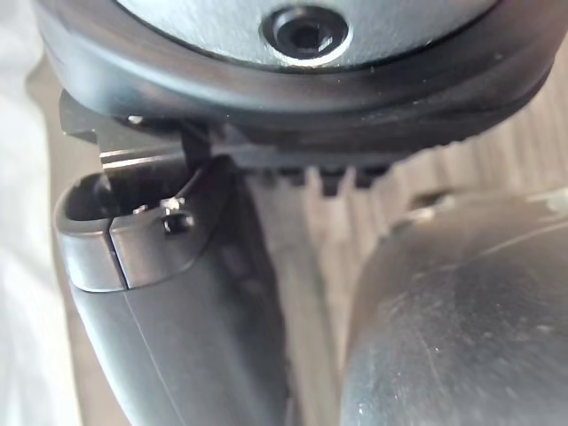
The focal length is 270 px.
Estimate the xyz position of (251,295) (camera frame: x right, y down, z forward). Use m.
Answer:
(-0.010, 0.022, 0.072)

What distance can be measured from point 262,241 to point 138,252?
0.178 ft

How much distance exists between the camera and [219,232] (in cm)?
6.5

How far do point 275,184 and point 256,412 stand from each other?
0.319ft

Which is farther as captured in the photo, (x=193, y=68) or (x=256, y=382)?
(x=256, y=382)

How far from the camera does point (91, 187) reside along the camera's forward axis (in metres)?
0.066

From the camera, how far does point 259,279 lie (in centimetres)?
8.8

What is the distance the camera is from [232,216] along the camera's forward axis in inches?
2.47

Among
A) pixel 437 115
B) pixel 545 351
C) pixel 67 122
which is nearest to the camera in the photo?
pixel 545 351

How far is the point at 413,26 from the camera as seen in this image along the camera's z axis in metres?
0.045

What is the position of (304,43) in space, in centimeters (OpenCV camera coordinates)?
(0.3, -3.0, 4.6)

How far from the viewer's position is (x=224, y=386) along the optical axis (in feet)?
0.218

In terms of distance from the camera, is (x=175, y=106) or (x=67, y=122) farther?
(x=67, y=122)

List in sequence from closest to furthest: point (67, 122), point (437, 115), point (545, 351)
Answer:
1. point (545, 351)
2. point (437, 115)
3. point (67, 122)

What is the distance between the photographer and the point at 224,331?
0.214 feet

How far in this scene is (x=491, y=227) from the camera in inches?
2.64

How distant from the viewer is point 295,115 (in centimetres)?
5.2

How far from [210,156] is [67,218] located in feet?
0.113

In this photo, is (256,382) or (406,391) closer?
(406,391)

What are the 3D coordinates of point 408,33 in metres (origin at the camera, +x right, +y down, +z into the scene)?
(0.020, -0.031, 0.045)

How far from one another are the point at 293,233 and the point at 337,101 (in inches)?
4.20

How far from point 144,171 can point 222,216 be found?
2.0 cm

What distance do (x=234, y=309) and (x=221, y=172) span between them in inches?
1.36
